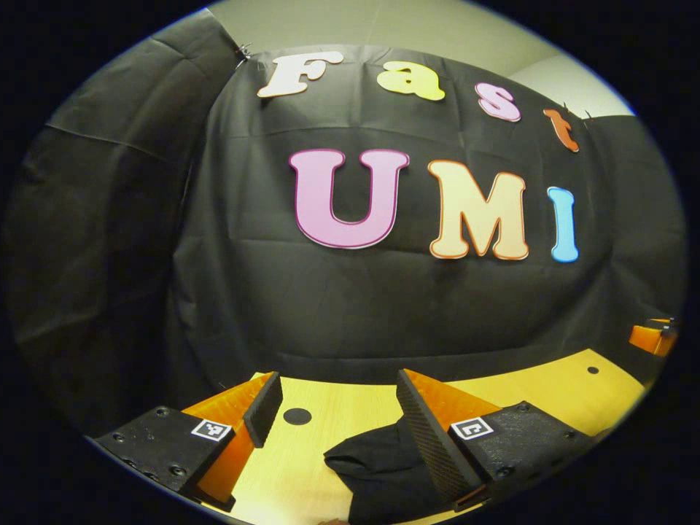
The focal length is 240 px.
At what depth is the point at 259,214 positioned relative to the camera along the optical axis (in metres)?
0.57

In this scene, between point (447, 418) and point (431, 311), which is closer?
point (447, 418)

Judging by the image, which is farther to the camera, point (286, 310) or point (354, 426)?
point (286, 310)

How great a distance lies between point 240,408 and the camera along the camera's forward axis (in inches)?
2.94

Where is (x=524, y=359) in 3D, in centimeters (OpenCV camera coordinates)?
(62.8, 38.8, 57.6)

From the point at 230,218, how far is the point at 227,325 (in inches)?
14.49

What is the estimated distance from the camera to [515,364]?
588 mm

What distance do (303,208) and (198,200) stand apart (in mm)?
339

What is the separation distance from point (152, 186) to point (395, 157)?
2.041ft

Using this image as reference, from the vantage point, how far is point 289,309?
58.3 centimetres

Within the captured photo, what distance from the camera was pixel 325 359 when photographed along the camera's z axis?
596 mm

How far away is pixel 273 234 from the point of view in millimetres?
566

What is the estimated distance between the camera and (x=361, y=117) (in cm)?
52.0

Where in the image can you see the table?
[327,445]

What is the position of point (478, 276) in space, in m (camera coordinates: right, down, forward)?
(0.340, 0.041, 0.542)

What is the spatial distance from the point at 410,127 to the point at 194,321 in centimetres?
88.4

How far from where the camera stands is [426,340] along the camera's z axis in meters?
0.58

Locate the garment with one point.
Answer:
[378,467]

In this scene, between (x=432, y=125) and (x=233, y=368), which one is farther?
(x=233, y=368)
